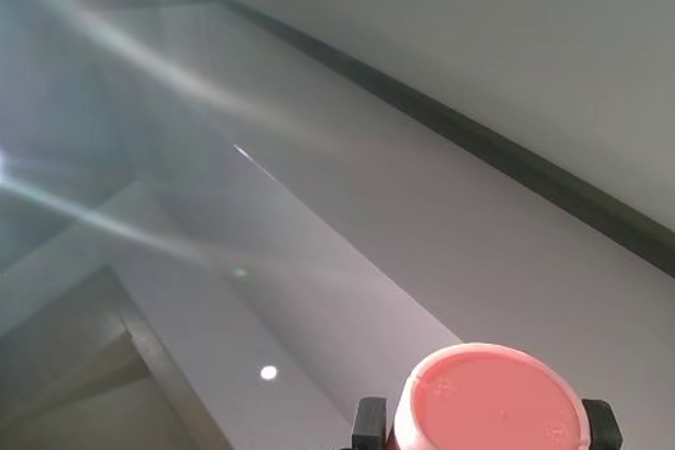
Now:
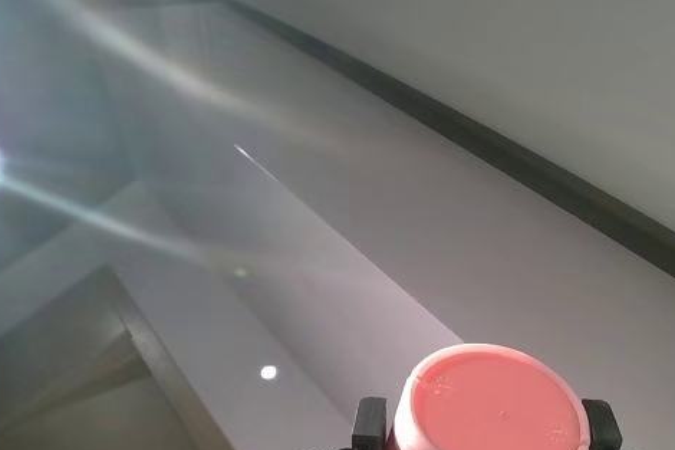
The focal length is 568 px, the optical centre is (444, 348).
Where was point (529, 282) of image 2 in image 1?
[528, 282]
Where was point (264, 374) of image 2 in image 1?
[264, 374]
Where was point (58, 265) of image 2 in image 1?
[58, 265]
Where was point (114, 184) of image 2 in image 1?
[114, 185]
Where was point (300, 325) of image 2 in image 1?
[300, 325]
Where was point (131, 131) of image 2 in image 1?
[131, 131]
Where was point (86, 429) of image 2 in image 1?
[86, 429]
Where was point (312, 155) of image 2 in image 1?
[311, 156]
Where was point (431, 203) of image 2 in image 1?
[431, 203]
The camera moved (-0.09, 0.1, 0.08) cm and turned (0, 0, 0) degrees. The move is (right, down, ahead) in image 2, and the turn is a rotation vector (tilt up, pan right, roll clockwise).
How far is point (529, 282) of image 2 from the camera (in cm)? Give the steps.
Same point in image 1: (528, 282)
Lens distortion: small
With the camera's turn undone = (528, 282) rotated by (0, 0, 0) degrees = (528, 282)
Parallax in x = 528 − 529 = -1 px, too small to triangulate
Depth ≈ 87.2 cm
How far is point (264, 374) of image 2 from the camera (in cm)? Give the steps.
Same point in image 1: (264, 374)
Lens distortion: small
With the camera's turn undone = (264, 374) rotated by (0, 0, 0) degrees = (264, 374)
Parallax in x = 264 − 264 = 0 px, too small to triangulate
Depth ≈ 142.0 cm
